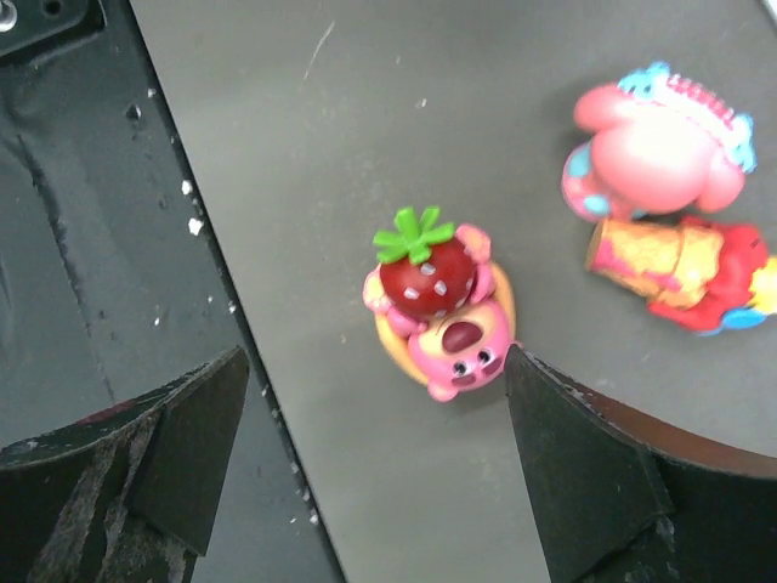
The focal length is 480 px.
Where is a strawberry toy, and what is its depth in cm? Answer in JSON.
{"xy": [427, 270], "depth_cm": 14.4}
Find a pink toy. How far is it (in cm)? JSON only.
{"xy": [670, 148], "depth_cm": 14.3}
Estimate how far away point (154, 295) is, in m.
0.201
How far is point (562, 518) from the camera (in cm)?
10.3
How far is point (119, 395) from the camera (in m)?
0.199
